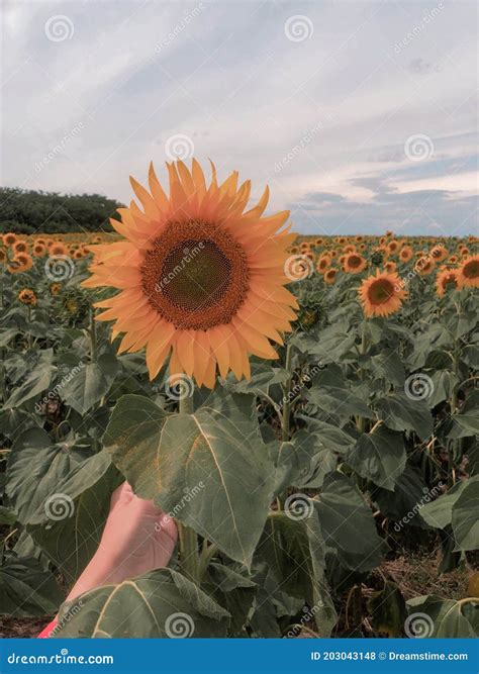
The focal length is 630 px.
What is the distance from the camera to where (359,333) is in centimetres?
441

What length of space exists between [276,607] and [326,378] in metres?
0.99

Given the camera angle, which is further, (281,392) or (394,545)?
(394,545)

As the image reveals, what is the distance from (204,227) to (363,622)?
255cm

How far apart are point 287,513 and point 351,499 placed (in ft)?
2.49

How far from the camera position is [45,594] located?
197 centimetres

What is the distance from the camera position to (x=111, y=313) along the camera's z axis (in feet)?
4.40

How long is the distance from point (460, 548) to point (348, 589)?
1.51 meters

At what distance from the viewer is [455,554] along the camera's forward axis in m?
3.40

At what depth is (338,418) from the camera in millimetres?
3219

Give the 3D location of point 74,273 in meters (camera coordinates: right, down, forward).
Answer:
(-1.38, -0.53, 5.23)

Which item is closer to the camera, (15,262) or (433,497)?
(433,497)

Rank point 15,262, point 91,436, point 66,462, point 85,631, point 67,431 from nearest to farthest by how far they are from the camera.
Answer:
point 85,631 → point 66,462 → point 91,436 → point 67,431 → point 15,262

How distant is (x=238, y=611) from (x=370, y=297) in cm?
344

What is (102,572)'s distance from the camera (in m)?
1.37

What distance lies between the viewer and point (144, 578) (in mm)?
1271

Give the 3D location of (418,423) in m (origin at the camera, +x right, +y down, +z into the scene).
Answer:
(1.02, 0.50, 3.57)

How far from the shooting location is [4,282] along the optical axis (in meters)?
6.89

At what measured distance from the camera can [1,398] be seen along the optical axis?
4.44 m

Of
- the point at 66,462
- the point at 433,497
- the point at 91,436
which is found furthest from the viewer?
the point at 433,497

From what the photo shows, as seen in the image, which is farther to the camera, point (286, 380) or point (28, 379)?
point (28, 379)

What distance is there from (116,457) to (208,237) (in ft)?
1.64

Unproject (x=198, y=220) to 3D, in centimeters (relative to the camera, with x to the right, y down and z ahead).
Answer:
(-9, -25, 133)
